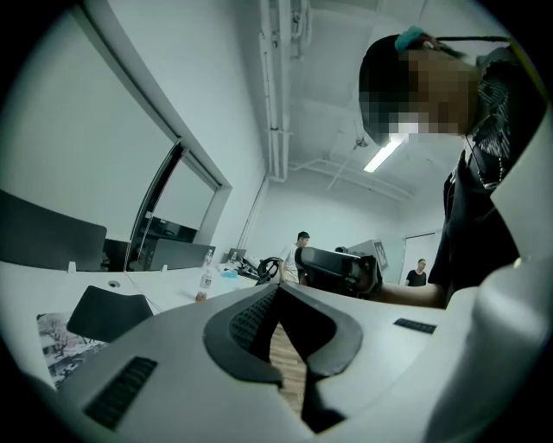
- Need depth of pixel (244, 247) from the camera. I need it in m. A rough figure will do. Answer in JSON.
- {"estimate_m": 2.5}
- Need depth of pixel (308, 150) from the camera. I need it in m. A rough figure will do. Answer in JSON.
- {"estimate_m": 2.7}
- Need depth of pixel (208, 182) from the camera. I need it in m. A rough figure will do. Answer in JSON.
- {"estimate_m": 1.4}
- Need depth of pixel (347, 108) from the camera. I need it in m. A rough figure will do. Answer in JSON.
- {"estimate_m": 1.5}
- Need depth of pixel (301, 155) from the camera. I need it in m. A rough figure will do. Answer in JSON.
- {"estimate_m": 2.9}
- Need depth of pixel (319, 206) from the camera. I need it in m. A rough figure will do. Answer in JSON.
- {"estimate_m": 2.8}
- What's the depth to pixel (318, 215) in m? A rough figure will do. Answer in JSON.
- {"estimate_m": 2.8}
